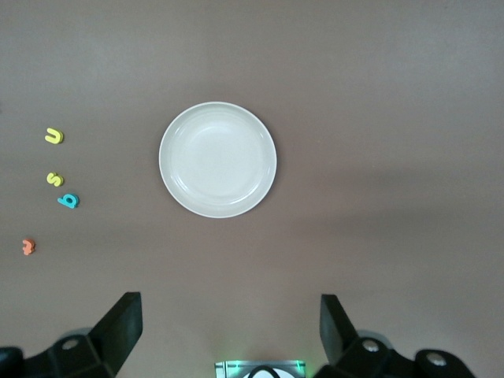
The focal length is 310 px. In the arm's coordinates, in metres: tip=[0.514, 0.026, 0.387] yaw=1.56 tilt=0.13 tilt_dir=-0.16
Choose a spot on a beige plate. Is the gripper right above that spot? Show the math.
Beige plate: at (219, 160)
Spot straight below the gripper: (249, 170)
Offset right in the picture: about -0.053 m
Offset up in the picture: about 0.019 m
Picture right, in the arm's axes = (cos(yaw), sin(yaw)) = (cos(1.56), sin(1.56)) = (0.011, 1.000)
Picture up, in the arm's axes = (-sin(yaw), cos(yaw)) = (-1.000, 0.011)
Move = offset right * picture right + offset up * picture up = -0.053 * (0.011, 1.000) + 0.019 * (-1.000, 0.011) = (-0.020, -0.053) m
Target = tip + move = (0.514, 0.026) + (-0.020, -0.053) = (0.494, -0.027) m
Length of the move = sqrt((-0.020)^2 + (-0.053)^2) = 0.057 m
Lined up (within 0.02 m)? 0.057 >= 0.02, so no
